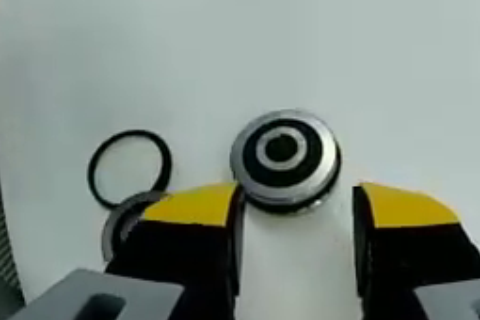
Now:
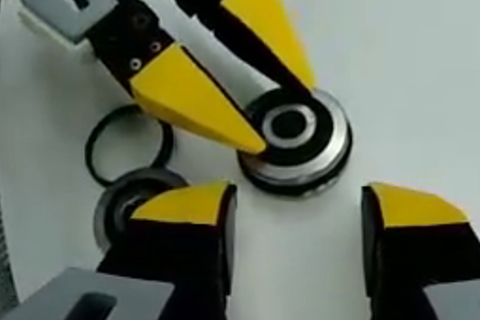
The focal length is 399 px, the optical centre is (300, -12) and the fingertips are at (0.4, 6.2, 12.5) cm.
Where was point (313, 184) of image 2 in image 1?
[306, 202]
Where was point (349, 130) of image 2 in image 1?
[337, 152]
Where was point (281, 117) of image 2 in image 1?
[274, 141]
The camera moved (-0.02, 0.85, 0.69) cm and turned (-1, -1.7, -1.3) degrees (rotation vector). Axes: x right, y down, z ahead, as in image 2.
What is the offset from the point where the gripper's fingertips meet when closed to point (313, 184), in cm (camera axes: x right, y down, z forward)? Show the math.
Match in image 1: (306, 202)
Lens distortion: too large to triangulate
Depth by eye ≈ 12.8 cm
Right of the camera ≈ 0.5 cm
Down from the camera ≈ 6.9 cm
From the fingertips = (right, down, depth) - fingertips = (0.5, 6.9, 12.8) - (0.4, 6.2, 12.5) = (0.1, 0.7, 0.3) cm
Between the fingers? yes
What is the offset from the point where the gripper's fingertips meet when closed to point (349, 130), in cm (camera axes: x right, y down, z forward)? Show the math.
Match in image 1: (337, 152)
Lens distortion: too large to triangulate
Depth by eye ≈ 13.9 cm
Right of the camera ≈ 1.8 cm
Down from the camera ≈ 5.2 cm
From the fingertips = (right, down, depth) - fingertips = (1.8, 5.2, 13.9) - (0.4, 6.2, 12.5) = (1.4, -1.0, 1.4) cm
Between the fingers? maybe
